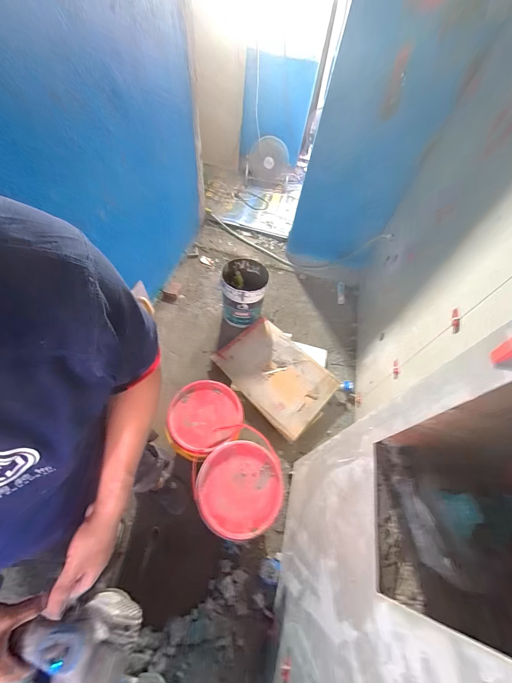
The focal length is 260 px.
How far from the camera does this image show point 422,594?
1.577ft

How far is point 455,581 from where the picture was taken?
46.5 cm

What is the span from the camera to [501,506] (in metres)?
0.508

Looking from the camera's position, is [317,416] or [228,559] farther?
[317,416]

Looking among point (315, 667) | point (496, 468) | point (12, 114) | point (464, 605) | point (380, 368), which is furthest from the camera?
point (380, 368)

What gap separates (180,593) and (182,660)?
18.0 centimetres

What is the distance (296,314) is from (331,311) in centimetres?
31.8

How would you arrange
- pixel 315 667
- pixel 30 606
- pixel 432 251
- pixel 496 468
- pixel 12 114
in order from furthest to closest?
pixel 432 251 > pixel 12 114 > pixel 315 667 > pixel 496 468 > pixel 30 606

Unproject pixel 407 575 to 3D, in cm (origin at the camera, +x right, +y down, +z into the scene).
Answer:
(29.1, 45.0, 49.7)

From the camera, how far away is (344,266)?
2.055 meters

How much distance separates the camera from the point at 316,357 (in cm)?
166.6

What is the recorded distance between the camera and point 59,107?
900 millimetres

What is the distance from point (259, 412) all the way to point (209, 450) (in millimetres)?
455

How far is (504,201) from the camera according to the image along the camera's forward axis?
0.811 meters

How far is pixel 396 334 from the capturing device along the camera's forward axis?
1328 mm

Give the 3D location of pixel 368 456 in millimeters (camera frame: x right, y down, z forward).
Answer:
(270, 276, 621)

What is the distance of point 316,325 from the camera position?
1.868 m

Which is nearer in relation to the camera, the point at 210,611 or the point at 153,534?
the point at 210,611

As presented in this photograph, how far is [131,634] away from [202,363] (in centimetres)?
124.5

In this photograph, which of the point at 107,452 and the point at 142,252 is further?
the point at 142,252

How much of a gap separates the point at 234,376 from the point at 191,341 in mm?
393

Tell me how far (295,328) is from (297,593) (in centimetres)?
138.5

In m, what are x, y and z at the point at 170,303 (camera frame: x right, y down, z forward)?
(-0.599, -0.265, 1.804)
